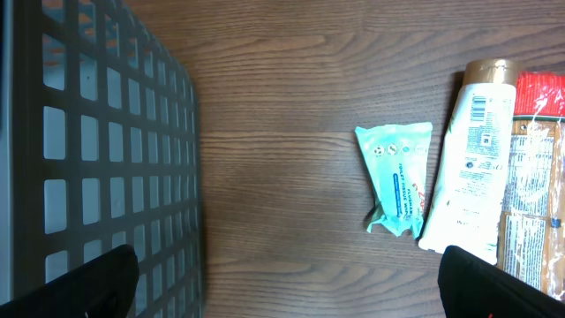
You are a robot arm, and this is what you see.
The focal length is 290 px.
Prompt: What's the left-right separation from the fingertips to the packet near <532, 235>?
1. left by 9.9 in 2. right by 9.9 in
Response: 2

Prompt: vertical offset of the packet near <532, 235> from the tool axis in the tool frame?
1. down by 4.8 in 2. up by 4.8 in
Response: 1

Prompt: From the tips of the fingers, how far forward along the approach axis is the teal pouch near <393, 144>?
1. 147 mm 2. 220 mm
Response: 2

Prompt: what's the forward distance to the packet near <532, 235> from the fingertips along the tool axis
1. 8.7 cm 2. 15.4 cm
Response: 2

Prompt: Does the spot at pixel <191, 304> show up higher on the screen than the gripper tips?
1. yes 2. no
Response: 2

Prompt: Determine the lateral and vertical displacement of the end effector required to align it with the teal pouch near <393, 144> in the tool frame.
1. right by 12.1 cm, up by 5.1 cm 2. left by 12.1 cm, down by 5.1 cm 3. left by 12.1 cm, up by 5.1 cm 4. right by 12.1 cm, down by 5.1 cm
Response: 4

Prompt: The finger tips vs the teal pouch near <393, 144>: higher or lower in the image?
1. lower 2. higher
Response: 1

